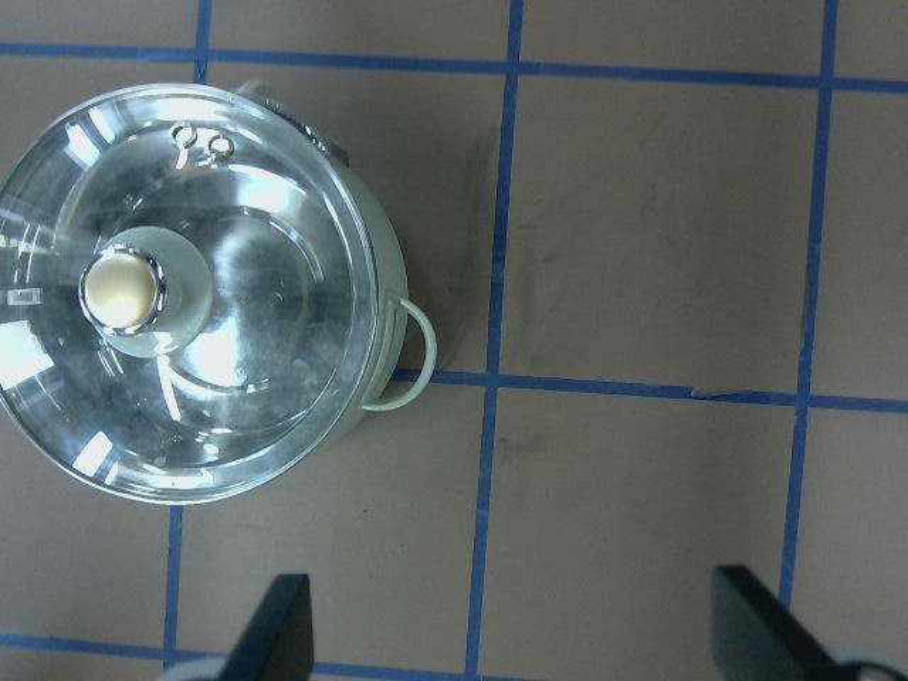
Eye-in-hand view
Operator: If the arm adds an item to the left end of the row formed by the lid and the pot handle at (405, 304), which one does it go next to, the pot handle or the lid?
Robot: the lid
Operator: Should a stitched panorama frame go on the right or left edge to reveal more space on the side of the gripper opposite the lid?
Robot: right
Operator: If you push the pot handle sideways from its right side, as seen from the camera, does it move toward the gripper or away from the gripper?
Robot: away from the gripper
